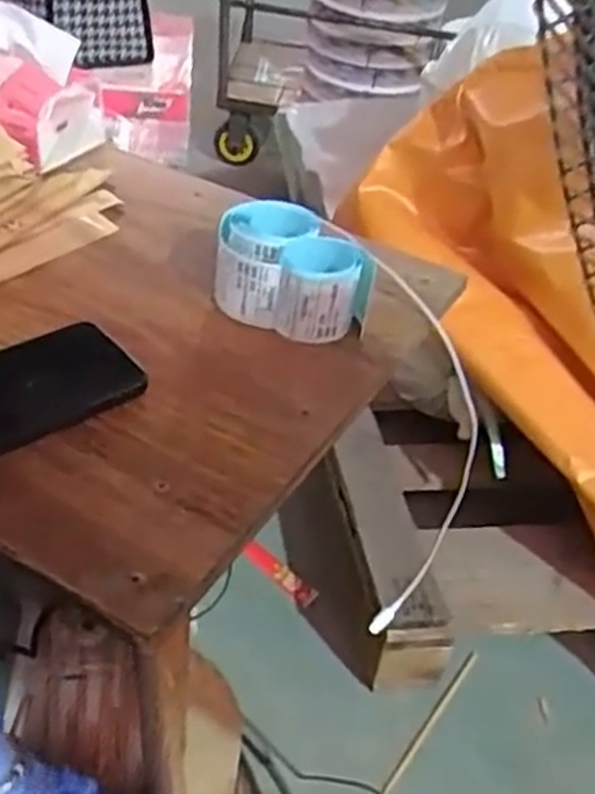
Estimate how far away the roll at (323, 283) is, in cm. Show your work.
Edge pixels: (318, 235), (318, 344)
Physical size: about 7.6 cm
Size in pixels = 344 - 235 = 109 px
Focal length: about 840 px
Distance from the camera = focal length * physical size / size in pixels = 840 * 7.6 / 109 = 58.6 cm
